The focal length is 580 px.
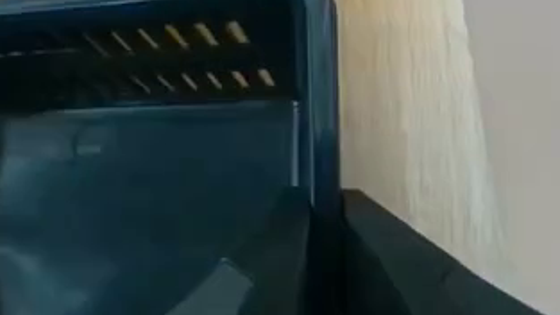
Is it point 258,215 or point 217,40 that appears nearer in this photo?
point 217,40

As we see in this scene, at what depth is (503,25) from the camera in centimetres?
28.5

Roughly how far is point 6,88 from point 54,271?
53 mm

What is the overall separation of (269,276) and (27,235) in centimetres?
12.0

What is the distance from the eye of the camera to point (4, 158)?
0.561ft

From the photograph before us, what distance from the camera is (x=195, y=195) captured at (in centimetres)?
15.6

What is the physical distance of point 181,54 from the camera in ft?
0.42

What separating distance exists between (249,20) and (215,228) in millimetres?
62

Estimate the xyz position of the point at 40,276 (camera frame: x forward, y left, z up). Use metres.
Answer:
(0.166, 0.068, -0.034)

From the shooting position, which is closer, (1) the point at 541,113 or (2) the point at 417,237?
(2) the point at 417,237

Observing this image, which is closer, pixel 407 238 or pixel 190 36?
pixel 407 238

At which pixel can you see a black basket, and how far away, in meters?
[15, 197], 0.169 meters

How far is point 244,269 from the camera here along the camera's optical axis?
0.242ft

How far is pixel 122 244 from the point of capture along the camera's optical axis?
0.16m

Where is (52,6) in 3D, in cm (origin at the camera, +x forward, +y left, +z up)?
(11.1, 4.5, 3.0)

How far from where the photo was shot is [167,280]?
156mm

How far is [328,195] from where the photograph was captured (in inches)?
3.78

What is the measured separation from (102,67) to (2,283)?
0.247ft
